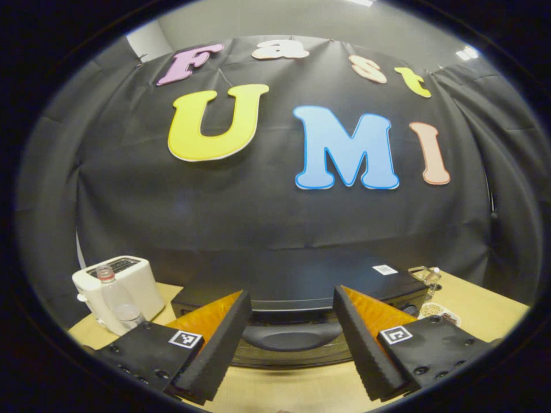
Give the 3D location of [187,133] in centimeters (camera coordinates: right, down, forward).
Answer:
(-28.7, -26.8, 50.2)

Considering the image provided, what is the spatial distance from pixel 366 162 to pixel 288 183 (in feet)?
0.875

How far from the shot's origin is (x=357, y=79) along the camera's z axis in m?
0.547

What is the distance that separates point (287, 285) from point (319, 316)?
77 mm

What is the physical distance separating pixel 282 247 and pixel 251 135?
15.01 inches

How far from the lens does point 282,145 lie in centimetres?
51.6

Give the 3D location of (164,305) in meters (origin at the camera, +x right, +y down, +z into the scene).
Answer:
(-0.329, 0.321, 0.386)

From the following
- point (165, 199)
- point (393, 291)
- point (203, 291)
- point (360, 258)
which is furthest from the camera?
point (165, 199)

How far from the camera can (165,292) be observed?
18.39 inches

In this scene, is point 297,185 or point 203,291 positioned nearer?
point 203,291

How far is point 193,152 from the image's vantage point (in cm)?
49.1

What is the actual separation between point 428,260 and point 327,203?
0.499m

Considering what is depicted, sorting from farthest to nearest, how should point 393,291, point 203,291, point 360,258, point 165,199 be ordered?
point 165,199 → point 360,258 → point 203,291 → point 393,291

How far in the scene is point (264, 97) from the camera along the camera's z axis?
1.733 feet

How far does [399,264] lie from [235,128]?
2.402ft

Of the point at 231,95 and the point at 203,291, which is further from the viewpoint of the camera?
the point at 231,95

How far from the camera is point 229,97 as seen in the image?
1.735ft

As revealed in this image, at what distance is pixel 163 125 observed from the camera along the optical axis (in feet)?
1.661

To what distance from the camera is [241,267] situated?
31.5 cm

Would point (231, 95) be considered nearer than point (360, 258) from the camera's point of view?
No

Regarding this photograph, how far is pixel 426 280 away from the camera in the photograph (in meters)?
0.300

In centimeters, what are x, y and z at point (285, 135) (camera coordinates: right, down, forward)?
(2.8, -24.4, 51.7)

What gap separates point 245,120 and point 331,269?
1.696 ft
